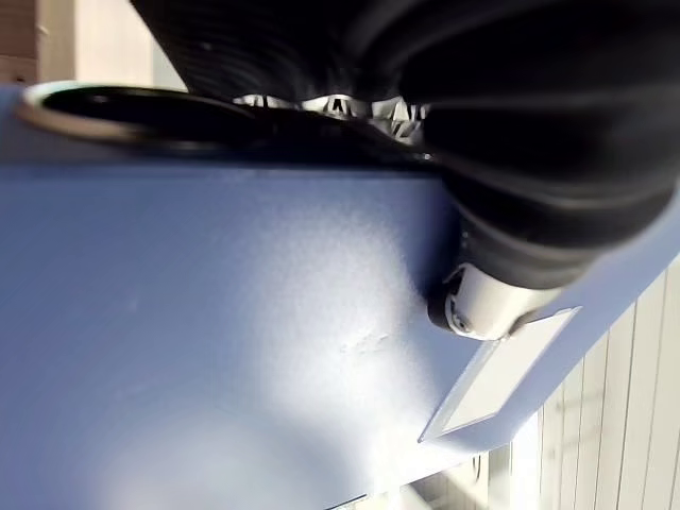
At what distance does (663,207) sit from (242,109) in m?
0.083

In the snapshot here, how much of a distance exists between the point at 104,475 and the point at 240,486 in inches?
1.80

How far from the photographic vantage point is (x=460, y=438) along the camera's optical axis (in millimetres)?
179

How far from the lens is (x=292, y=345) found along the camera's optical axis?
8.0 cm

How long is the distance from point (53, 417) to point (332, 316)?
0.205ft

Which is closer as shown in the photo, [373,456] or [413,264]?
[413,264]

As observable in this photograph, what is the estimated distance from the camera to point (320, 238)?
0.066 meters

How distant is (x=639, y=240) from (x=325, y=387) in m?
0.136

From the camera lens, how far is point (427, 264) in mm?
82

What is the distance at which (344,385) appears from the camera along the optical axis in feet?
0.326

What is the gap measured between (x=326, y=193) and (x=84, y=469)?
0.297 ft

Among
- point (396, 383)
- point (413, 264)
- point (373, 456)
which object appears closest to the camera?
point (413, 264)

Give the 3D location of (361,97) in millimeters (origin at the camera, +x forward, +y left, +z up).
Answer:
(69, -3, 36)

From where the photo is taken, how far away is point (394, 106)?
70mm

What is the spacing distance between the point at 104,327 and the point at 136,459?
0.046 metres

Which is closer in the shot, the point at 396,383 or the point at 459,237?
the point at 459,237

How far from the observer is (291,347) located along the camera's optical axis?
0.080 meters

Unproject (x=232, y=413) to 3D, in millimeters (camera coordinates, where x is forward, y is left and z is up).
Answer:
(87, 32, -41)

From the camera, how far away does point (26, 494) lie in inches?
2.95

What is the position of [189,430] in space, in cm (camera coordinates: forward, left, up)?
(8.5, 4.2, -4.4)

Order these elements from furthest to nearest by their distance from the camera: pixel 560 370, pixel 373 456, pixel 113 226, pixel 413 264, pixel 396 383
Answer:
1. pixel 560 370
2. pixel 373 456
3. pixel 396 383
4. pixel 413 264
5. pixel 113 226

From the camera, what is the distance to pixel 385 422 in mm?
128

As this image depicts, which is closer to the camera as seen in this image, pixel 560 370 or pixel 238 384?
pixel 238 384
